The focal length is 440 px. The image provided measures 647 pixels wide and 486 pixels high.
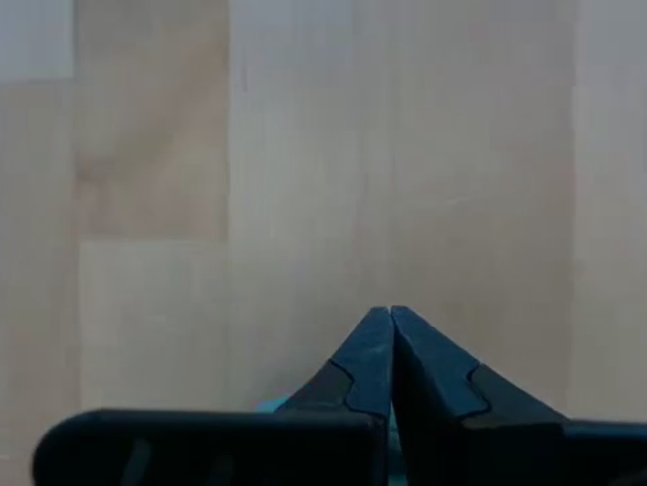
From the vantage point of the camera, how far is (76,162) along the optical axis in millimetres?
134

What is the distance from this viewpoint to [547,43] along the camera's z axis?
0.113 meters

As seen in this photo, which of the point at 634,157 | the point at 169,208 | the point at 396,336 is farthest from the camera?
the point at 169,208

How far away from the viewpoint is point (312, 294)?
0.407ft

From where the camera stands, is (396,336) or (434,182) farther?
(434,182)

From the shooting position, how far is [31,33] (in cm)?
13.6

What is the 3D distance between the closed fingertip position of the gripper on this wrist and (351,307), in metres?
0.015

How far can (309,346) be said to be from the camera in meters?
0.124

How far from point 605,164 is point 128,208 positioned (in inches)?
5.26

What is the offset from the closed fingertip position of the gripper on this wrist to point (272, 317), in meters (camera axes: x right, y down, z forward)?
(-0.029, 0.001, 0.017)

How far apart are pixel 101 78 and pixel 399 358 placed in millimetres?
119

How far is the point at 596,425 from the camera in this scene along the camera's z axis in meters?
0.033

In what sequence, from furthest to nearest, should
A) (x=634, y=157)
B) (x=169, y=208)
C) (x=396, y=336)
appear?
(x=169, y=208)
(x=634, y=157)
(x=396, y=336)

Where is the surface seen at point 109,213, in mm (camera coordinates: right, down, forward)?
(-64, -9, 133)

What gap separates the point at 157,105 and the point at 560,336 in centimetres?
13.0

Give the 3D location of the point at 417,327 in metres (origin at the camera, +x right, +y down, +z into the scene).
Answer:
(0.019, 0.017, 0.087)

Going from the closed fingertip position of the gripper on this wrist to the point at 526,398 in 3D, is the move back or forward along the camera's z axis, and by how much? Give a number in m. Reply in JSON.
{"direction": "back", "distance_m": 0.050}

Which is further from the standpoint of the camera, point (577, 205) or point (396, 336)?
point (577, 205)

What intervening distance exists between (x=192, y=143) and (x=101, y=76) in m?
0.035

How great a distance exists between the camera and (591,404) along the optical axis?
0.110m

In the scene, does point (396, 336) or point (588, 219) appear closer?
point (396, 336)

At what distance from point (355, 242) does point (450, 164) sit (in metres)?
0.034

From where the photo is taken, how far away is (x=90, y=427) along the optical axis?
0.035 m

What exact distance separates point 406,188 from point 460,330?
0.137 feet

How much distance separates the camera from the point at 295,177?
12.5 centimetres

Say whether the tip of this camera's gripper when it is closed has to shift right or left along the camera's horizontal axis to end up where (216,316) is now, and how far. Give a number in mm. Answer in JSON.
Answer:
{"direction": "left", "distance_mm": 46}

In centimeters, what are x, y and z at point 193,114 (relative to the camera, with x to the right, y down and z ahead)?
(-3.8, -3.7, 12.9)
